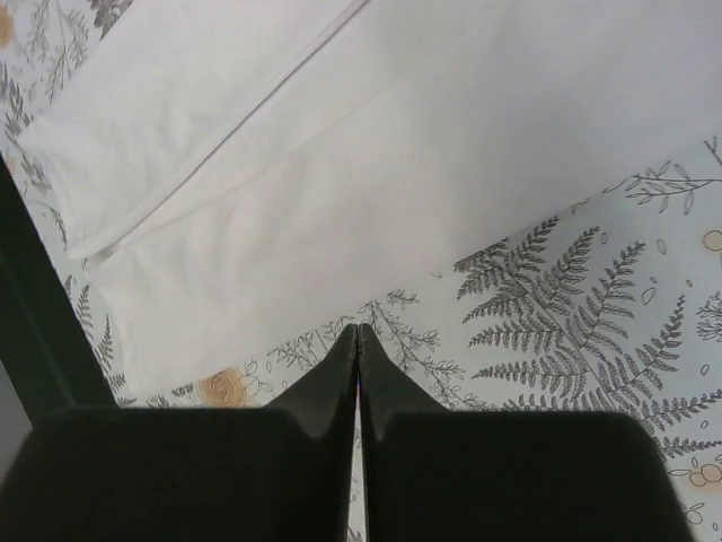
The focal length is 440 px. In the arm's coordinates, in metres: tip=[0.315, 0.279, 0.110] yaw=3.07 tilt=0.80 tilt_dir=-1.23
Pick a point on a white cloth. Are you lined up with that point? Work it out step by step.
White cloth: at (442, 124)
Going straight down, the gripper lands at: (427, 287)
Error right in the picture ≈ 0.006 m
Error up in the picture ≈ 0.082 m
Picture right, in the arm's axes = (cos(yaw), sin(yaw)) = (cos(3.07), sin(3.07)) = (-0.997, 0.072)
Picture up, in the arm's axes = (-sin(yaw), cos(yaw)) = (-0.072, -0.997)
Move = error right × picture right + error up × picture up = 0.006 × (-0.997, 0.072) + 0.082 × (-0.072, -0.997) = (-0.012, -0.081) m
New position = tip + move = (0.315, 0.279) + (-0.012, -0.081) = (0.303, 0.198) m
Length of the move = √((-0.012)² + (-0.081)²) = 0.082 m
Lined up (within 0.02 m)? 0.082 ≥ 0.02, so no
